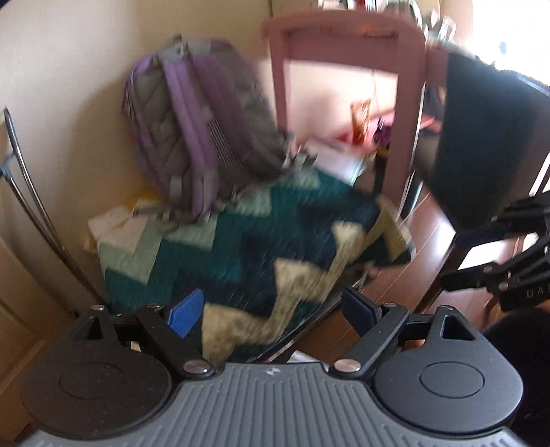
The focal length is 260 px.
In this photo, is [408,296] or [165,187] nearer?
[165,187]

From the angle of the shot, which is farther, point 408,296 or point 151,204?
point 408,296

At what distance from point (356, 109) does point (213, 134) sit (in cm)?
68.0

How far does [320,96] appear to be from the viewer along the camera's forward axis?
93.4cm

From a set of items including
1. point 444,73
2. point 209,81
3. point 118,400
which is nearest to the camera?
point 118,400

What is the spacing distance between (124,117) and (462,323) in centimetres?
73.4

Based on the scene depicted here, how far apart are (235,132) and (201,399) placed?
0.591 meters

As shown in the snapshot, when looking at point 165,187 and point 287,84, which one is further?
point 287,84

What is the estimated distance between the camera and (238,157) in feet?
1.964

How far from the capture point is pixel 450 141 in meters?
0.380

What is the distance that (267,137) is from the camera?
2.028ft

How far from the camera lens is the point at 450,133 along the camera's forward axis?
375mm

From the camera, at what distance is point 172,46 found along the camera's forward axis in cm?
48.5

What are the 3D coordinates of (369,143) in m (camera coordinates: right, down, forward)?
(0.418, -0.362, 1.022)

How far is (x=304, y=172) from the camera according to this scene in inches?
26.49

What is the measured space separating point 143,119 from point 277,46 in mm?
466

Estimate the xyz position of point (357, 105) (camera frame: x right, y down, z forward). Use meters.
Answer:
(0.355, -0.508, 0.949)

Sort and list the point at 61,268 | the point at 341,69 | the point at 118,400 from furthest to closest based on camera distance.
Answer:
1. the point at 341,69
2. the point at 61,268
3. the point at 118,400

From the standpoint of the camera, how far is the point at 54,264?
57.1 cm

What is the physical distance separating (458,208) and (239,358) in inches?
20.34

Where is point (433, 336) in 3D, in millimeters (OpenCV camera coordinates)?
(49, 33, 62)

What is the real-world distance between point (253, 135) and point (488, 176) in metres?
0.507

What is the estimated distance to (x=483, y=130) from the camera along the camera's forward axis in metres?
0.290
